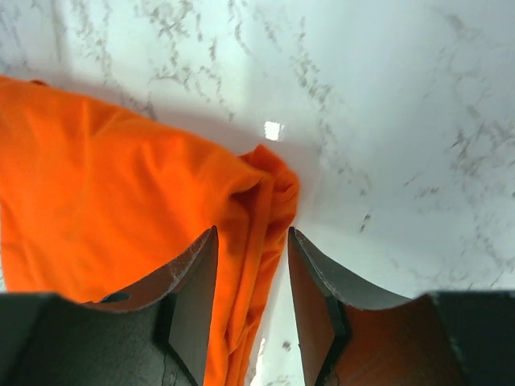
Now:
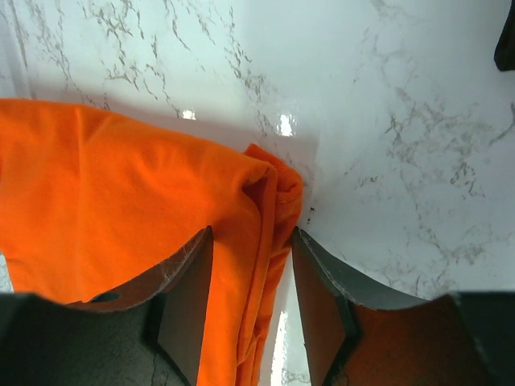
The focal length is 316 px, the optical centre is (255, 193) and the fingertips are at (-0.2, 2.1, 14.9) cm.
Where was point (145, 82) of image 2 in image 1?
[198, 84]
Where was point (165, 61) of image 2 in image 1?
[223, 64]
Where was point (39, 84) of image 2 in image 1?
[72, 78]
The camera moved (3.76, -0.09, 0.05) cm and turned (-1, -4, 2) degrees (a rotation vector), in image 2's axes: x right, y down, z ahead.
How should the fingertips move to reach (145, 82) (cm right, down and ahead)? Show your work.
Same point in image 1: (198, 84)
Lens distortion: small
With the camera's turn undone = (198, 84) rotated by (1, 4, -2) degrees = (216, 81)
Parallax in x = 216 - 145 = 71 px
Pixels from centre = 216 - 255 = -39 px
Depth = (focal length * move right - pixels from centre * move ahead) / parallax = (316 * 3.76 - (-39) * 0.05) / 71 = (1188.16 - (-1.95)) / 71 = 1190.11 / 71 = 16.8 cm
Right of the camera = (x - centre x) * depth / focal length = (145 - 255) * 16.8 / 316 = -5.8 cm
Down from the camera = (y - centre y) * depth / focal length = (82 - 193) * 16.8 / 316 = -5.9 cm
From the fingertips = (right, down, depth) - fingertips = (-5.8, -5.9, 16.8) - (-0.2, 2.1, 14.9) = (-5.6, -8.0, 1.9) cm
Would the fingertips close on that exact spot? no
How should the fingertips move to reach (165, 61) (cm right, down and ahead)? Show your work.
Same point in image 1: (223, 64)
Lens distortion: small
With the camera's turn undone = (223, 64) rotated by (1, 4, -2) degrees = (240, 59)
Parallax in x = 240 - 165 = 75 px
Pixels from centre = 240 - 255 = -15 px
Depth = (focal length * move right - pixels from centre * move ahead) / parallax = (316 * 3.76 - (-15) * 0.05) / 75 = (1188.16 - (-0.75)) / 75 = 1188.91 / 75 = 15.9 cm
Right of the camera = (x - centre x) * depth / focal length = (165 - 255) * 15.9 / 316 = -4.5 cm
Down from the camera = (y - centre y) * depth / focal length = (61 - 193) * 15.9 / 316 = -6.6 cm
From the fingertips = (right, down, depth) - fingertips = (-4.5, -6.6, 15.9) - (-0.2, 2.1, 14.9) = (-4.3, -8.7, 1.0) cm
Would the fingertips close on that exact spot? no
